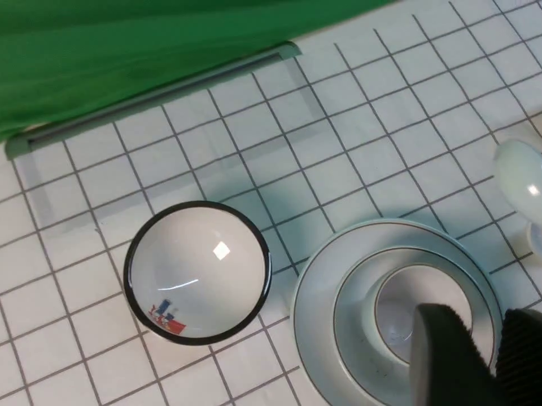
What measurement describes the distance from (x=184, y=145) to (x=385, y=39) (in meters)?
0.237

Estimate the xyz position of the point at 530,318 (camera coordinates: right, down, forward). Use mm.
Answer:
(55, 24, 106)

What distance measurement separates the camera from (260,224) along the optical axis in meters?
0.457

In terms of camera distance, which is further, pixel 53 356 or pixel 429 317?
pixel 53 356

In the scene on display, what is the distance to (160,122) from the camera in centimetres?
48.8

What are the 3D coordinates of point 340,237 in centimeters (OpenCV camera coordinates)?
(6.0, 3.0, 43.7)

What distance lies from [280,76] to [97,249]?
23.8 centimetres

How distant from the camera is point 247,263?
40.6 centimetres

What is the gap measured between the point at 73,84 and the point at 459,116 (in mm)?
361

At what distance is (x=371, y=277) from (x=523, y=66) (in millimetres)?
298

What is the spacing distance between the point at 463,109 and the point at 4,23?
0.407 m

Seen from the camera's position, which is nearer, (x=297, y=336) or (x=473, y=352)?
(x=473, y=352)

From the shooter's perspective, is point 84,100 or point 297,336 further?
point 84,100

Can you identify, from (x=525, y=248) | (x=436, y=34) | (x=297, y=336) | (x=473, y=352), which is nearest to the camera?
(x=473, y=352)

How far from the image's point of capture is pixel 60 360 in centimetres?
41.5

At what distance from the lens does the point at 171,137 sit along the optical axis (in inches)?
19.00

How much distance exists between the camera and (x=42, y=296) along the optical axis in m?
0.431

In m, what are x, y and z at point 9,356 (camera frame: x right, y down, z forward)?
(-0.208, 0.123, 0.415)

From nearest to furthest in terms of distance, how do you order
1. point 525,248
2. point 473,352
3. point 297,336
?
point 473,352
point 297,336
point 525,248

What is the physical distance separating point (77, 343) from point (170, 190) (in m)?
0.149

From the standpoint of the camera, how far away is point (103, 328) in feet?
1.391

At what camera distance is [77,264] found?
1.446 ft

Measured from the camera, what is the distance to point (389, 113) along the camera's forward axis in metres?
0.502
